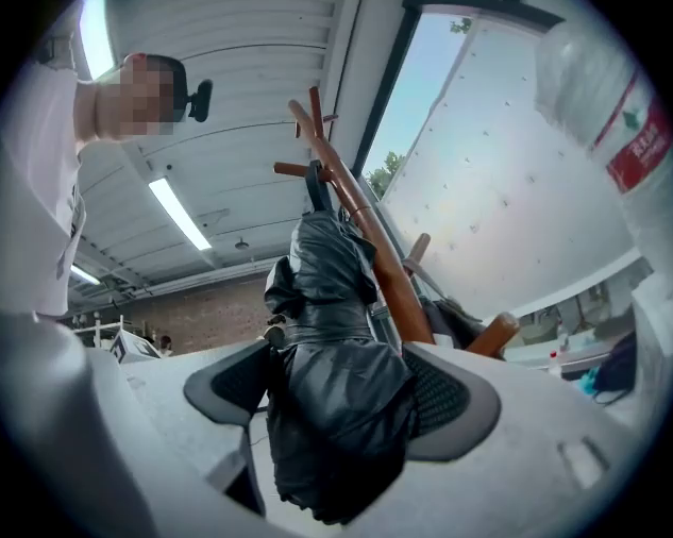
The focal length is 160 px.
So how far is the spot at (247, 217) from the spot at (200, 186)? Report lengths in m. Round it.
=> 0.8
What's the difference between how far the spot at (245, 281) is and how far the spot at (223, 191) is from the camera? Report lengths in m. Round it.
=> 1.3
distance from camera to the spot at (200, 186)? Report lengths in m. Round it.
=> 1.4
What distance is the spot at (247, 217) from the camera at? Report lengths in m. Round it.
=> 2.1
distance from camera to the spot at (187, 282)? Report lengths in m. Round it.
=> 2.3
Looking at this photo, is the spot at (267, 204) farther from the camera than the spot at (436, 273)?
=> Yes.
